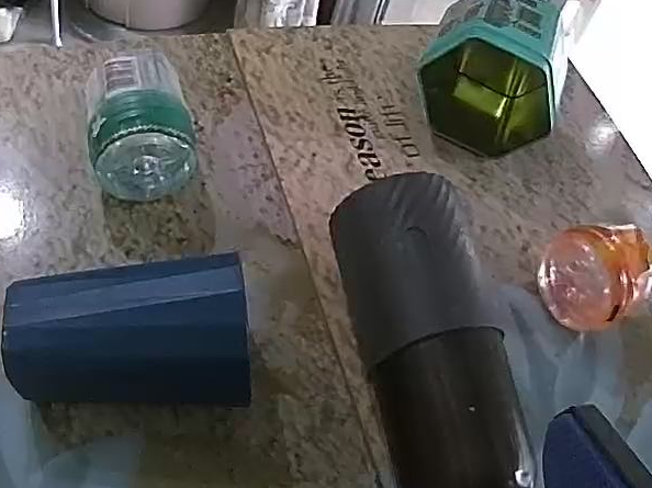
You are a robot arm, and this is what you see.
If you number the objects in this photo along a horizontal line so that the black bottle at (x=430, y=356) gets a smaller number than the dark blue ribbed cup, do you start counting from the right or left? Right.
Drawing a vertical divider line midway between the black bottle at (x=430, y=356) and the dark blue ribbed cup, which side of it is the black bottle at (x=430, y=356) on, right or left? Right.
